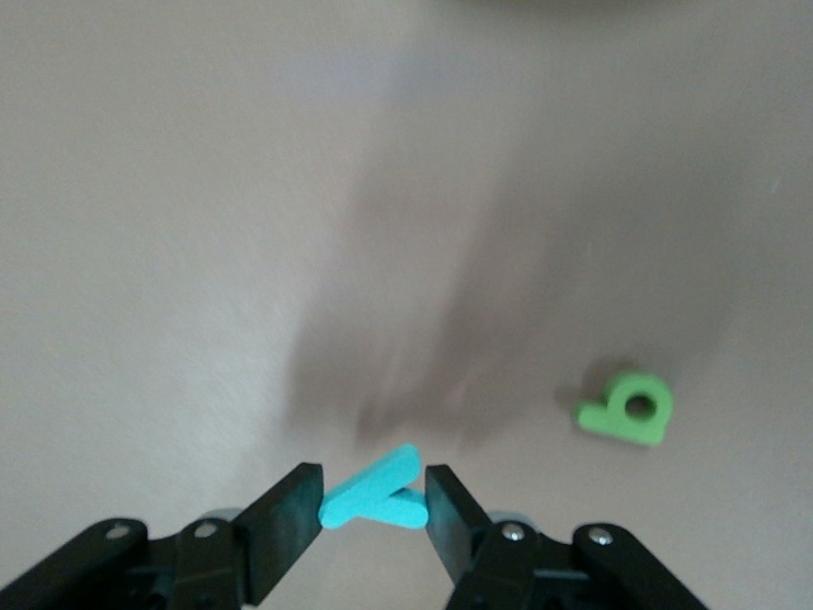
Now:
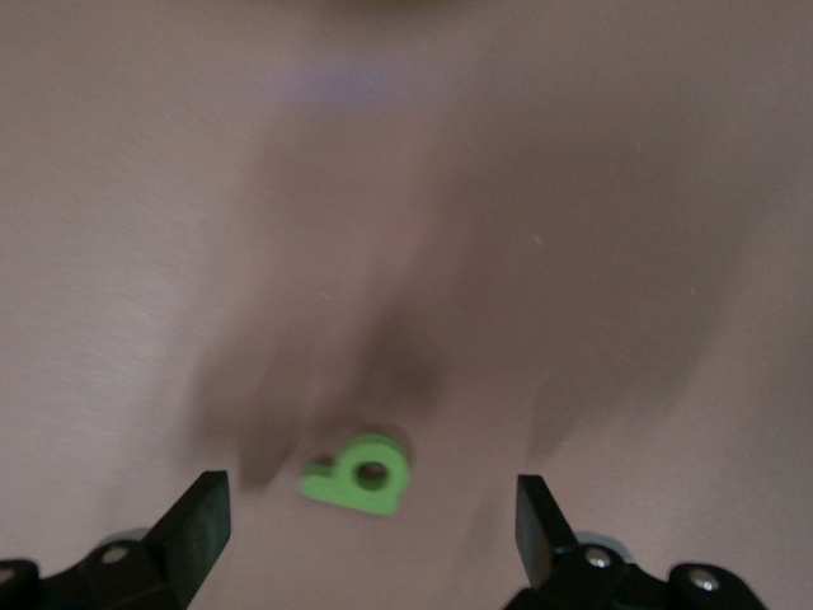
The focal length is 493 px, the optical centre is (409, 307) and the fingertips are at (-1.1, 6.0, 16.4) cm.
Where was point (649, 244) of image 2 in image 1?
out of view
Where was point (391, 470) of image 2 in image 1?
[657, 401]
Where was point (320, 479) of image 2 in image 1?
[595, 411]
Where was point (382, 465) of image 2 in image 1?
[646, 397]
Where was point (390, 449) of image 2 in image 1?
[653, 380]
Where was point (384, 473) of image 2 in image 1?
[648, 405]
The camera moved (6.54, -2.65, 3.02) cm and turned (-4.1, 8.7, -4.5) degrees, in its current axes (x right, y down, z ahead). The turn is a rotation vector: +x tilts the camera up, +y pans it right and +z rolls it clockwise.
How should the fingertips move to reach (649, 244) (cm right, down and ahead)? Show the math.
In image 1: out of view, so can't triangulate
Estimated depth: about 16.4 cm
Right of the camera = (x - centre x) * depth / focal length = (649 - 409) * 16.4 / 493 = 8.0 cm
Down from the camera = (y - centre y) * depth / focal length = (244 - 307) * 16.4 / 493 = -2.1 cm
Offset = (right, down, depth) - fingertips = (8.0, -2.1, 16.4) - (-1.1, 6.0, 16.4) = (9.1, -8.1, 0.0) cm
Between the fingers? no
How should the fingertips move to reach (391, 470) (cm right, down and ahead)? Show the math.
In image 1: (657, 401)
Lens distortion: small
Corrected for the turn = (657, 401) rotated by (4.1, -8.7, 4.5) degrees = (561, 375)
Parallax in x = 561 - 391 = 170 px
Pixels from centre = 561 - 409 = 152 px
Depth = (focal length * move right - pixels from centre * move ahead) / parallax = (493 * 6.54 - 152 * 3.02) / 170 = (3224.22 - 459.04) / 170 = 2765.18 / 170 = 16.3 cm
Right of the camera = (x - centre x) * depth / focal length = (391 - 409) * 16.3 / 493 = -0.6 cm
Down from the camera = (y - centre y) * depth / focal length = (470 - 307) * 16.3 / 493 = 5.4 cm
Offset = (right, down, depth) - fingertips = (-0.6, 5.4, 16.3) - (-1.1, 6.0, 16.4) = (0.5, -0.6, -0.1) cm
Between the fingers? yes
